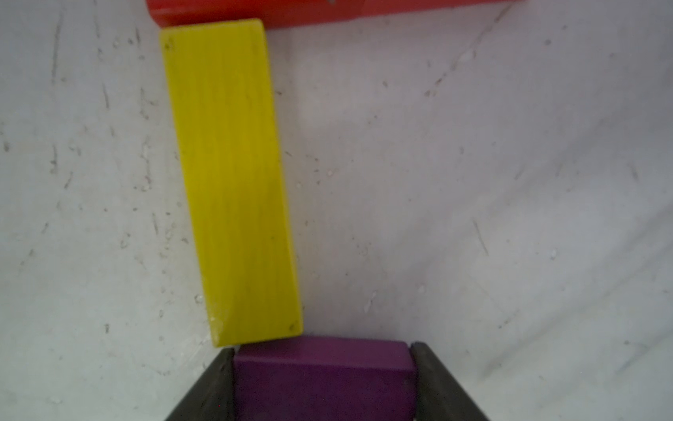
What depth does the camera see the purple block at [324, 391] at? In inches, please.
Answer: 3.3in
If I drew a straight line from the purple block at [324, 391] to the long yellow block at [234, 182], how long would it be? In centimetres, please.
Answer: 6.7cm
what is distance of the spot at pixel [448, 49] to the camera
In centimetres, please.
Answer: 9.4cm
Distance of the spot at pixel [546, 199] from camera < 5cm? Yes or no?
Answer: no
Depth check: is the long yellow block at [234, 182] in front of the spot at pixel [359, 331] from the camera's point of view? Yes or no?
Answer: yes
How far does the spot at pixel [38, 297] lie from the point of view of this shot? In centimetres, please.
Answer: 8.8cm
